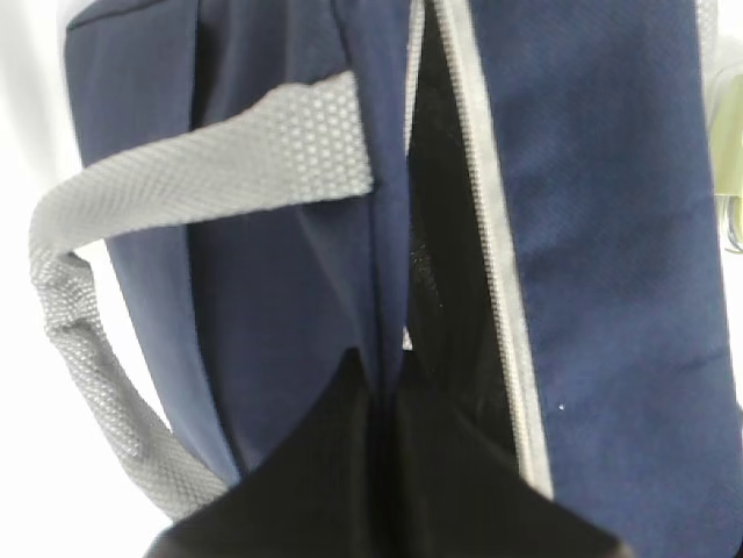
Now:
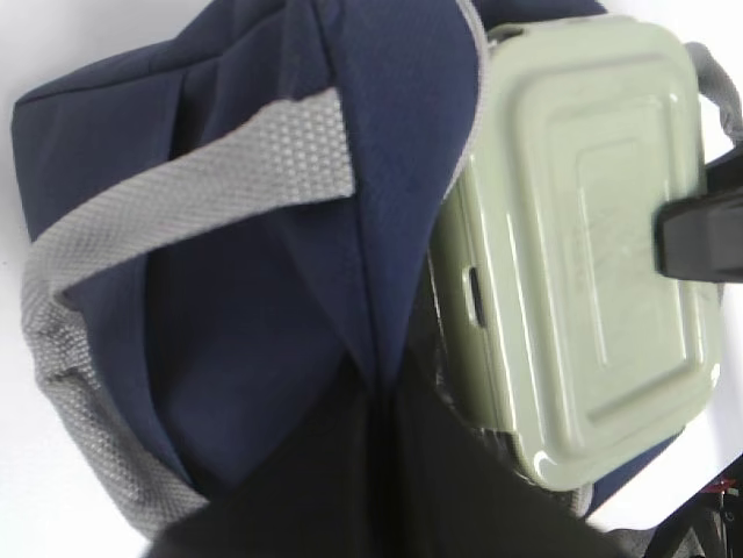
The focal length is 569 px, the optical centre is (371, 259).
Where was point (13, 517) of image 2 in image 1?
[47, 415]
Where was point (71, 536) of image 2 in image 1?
[100, 440]
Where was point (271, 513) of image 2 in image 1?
on the gripper
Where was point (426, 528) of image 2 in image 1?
on the gripper
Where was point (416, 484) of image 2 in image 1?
on the gripper
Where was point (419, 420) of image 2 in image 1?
on the gripper
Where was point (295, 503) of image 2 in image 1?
on the gripper
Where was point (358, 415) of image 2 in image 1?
on the gripper
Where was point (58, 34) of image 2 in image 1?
out of view
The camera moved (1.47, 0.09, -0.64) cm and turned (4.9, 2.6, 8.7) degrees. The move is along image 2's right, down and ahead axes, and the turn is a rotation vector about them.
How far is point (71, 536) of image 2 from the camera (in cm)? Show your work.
In image 1: (100, 440)
Lens distortion: small
With the camera's turn undone = (100, 440) rotated by (-4.9, -2.6, -8.7) degrees = (94, 544)
Parallax in x = 94 − 71 = 23 px
Pixels from centre = 94 − 371 = -277 px
Depth = (focal length × move right − pixels from centre × move ahead) ÷ parallax = (569 × 1.47 − (-277) × (-0.64)) ÷ 23 = (836.43 − 177.28) ÷ 23 = 659.15 ÷ 23 = 28.7 cm
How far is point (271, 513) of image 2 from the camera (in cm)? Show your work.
In image 1: it moves with the camera, so can't triangulate
Depth by eye ≈ 6.2 cm
